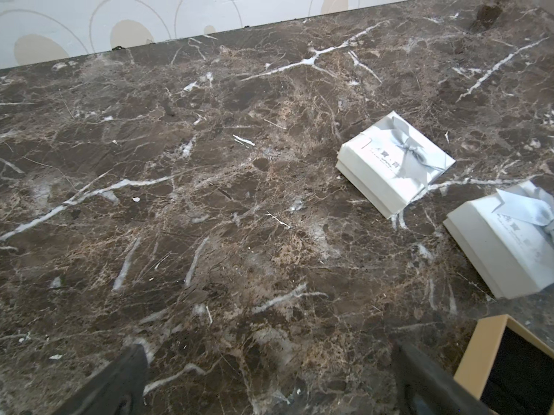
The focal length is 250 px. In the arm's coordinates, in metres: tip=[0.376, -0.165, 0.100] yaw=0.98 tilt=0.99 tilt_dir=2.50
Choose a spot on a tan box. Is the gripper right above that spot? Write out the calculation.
Tan box: pixel (483, 341)
Going straight down, the gripper lands at: (259, 360)
Gap right in the picture ≈ 0.161 m
Gap up in the picture ≈ 0.011 m
Picture right, in the arm's axes = (cos(yaw), sin(yaw)) = (cos(0.98), sin(0.98)) = (0.557, 0.830)
Picture up, in the arm's axes = (-sin(yaw), cos(yaw)) = (-0.830, 0.557)
Move = gap right × picture right + gap up × picture up = 0.161 × (0.557, 0.830) + 0.011 × (-0.830, 0.557) = (0.081, 0.140) m
New position = tip + move = (0.376, -0.165) + (0.081, 0.140) = (0.457, -0.025) m
Distance to move = √(0.081² + 0.140²) = 0.162 m
Lined up (within 0.02 m)? 0.162 ≥ 0.02, so no
